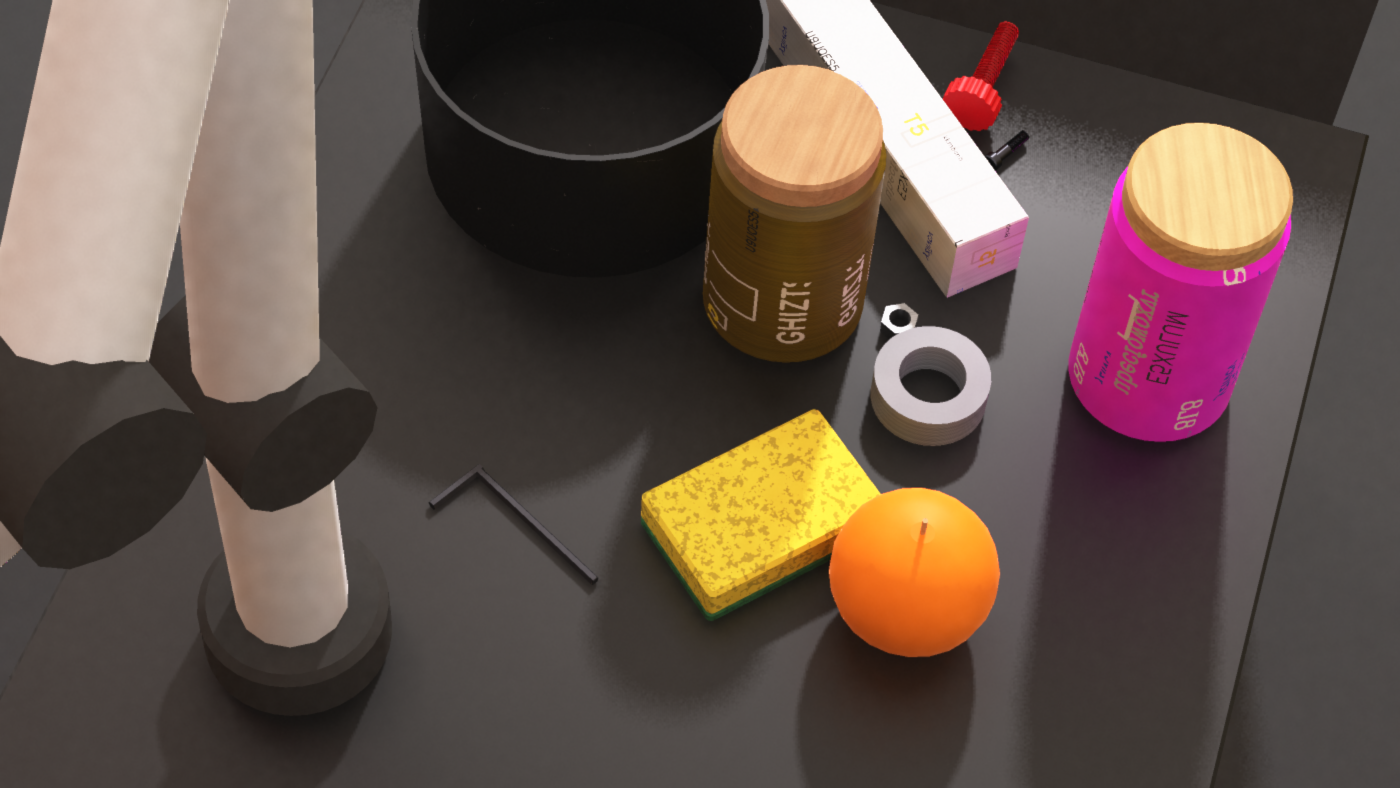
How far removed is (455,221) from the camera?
135.3 centimetres

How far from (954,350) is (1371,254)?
1.149 meters

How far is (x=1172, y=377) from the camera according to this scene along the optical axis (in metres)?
1.247

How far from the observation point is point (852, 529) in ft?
3.938

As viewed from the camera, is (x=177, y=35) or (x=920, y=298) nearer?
(x=177, y=35)

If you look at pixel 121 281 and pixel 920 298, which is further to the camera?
pixel 920 298

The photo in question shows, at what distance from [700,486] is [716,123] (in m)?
0.170

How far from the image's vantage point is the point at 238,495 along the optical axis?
3.542ft

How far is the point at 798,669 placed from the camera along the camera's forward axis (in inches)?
48.23

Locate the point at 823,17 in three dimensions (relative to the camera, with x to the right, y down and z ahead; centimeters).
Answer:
(6.2, -18.9, 138.0)

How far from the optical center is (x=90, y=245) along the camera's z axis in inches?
30.78

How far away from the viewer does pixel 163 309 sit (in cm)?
226.8

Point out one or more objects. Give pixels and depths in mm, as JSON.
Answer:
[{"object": "nut", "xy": [897, 314], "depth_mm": 1329}]

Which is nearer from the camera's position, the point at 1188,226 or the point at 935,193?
the point at 1188,226

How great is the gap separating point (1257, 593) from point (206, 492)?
48.4 centimetres

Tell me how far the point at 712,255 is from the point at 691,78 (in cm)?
15.9

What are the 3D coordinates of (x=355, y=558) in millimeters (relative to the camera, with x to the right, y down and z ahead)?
(-151, 72, 1207)

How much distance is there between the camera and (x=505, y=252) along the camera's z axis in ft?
4.389
